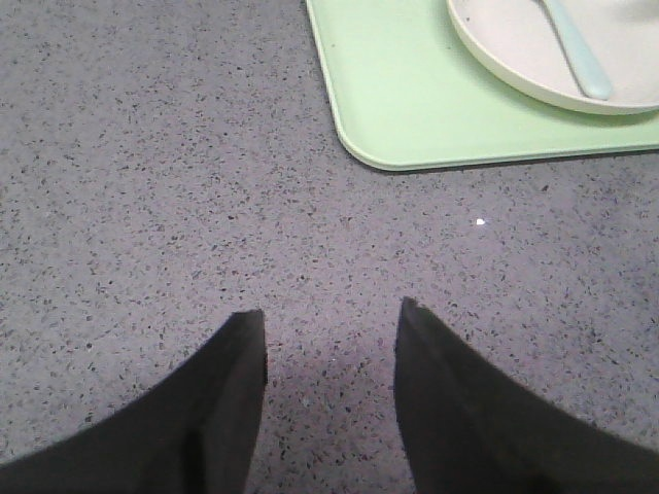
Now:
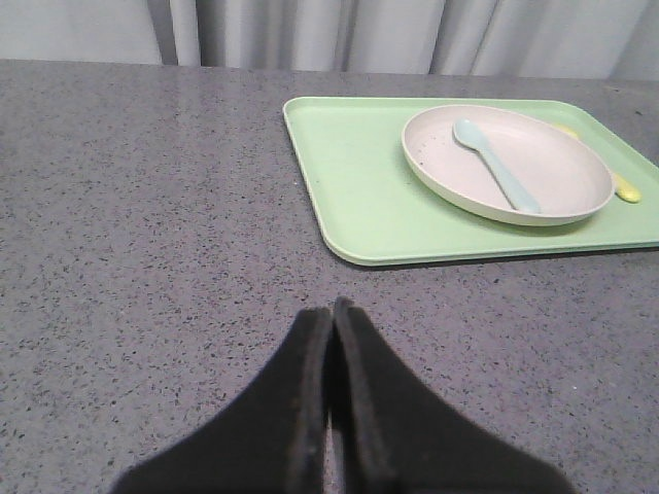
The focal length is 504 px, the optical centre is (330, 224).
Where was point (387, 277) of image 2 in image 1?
[413, 183]
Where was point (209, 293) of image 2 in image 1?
[198, 205]
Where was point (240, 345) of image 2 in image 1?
[234, 273]
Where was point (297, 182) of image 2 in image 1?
[306, 46]
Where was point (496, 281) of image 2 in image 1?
[545, 188]
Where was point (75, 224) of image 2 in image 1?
[32, 106]
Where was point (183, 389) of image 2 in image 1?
[169, 329]
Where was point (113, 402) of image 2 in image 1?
[89, 346]
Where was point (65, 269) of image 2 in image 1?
[24, 170]
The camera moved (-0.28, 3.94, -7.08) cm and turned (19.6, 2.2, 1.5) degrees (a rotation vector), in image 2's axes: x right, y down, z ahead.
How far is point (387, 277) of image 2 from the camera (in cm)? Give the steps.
Same point in image 1: (413, 183)
Lens distortion: small
Corrected for the turn = (413, 183) rotated by (-19.6, -2.2, -1.5) degrees = (396, 356)
Disparity in y = 356 - 277 = 79 px
Pixels from centre = 356 - 224 = 132 px
Depth = (focal length * move down - pixels from centre * move ahead) / disparity = (504 * 3.94 - 132 * (-7.08)) / 79 = (1985.76 - (-934.56)) / 79 = 2920.32 / 79 = 37.0 cm
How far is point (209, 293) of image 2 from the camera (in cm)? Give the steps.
Same point in image 1: (198, 205)
Lens distortion: small
Corrected for the turn = (198, 205) rotated by (-19.6, -2.2, -1.5) degrees = (172, 387)
Disparity in y = 387 - 293 = 94 px
Pixels from centre = 387 - 224 = 163 px
Depth = (focal length * move down - pixels from centre * move ahead) / disparity = (504 * 3.94 - 163 * (-7.08)) / 94 = (1985.76 - (-1154.04)) / 94 = 3139.8 / 94 = 33.4 cm
